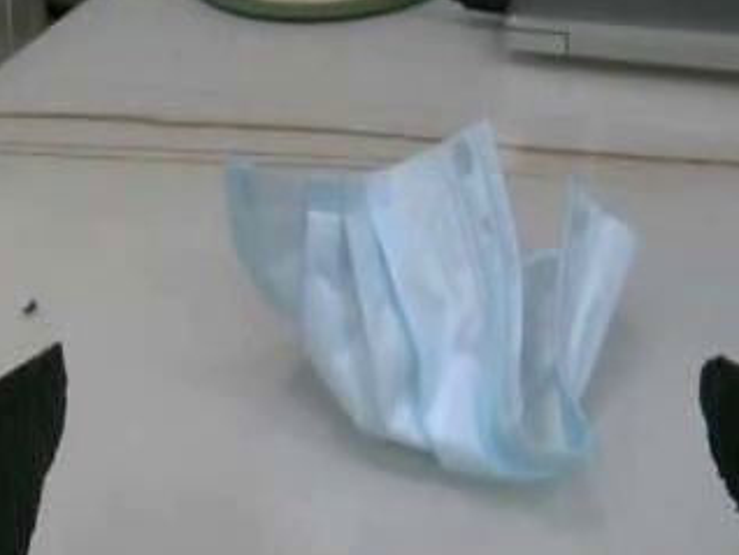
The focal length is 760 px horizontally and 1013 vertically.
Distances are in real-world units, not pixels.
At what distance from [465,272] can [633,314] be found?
2.92 inches

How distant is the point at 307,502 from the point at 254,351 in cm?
6.0

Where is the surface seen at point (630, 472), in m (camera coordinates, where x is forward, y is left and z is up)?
(0.219, -0.074, -0.042)

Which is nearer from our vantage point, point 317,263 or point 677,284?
point 317,263

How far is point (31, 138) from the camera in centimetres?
38.1

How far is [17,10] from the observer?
2.230 m

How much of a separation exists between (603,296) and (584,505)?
0.184 ft

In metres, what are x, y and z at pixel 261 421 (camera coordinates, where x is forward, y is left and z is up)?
(0.237, 0.035, -0.035)

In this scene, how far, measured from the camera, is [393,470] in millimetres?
222

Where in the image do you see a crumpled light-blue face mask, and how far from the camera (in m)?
[440, 326], 0.227 m

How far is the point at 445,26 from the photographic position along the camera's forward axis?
17.96 inches

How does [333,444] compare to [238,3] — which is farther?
[238,3]

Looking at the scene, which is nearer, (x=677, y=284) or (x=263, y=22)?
(x=677, y=284)

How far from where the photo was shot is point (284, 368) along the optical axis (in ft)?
0.832

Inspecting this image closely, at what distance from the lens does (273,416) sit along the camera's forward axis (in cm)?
23.8

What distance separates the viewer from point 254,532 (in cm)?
20.7

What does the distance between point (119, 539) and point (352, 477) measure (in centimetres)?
6.9

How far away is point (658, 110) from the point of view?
1.222 feet
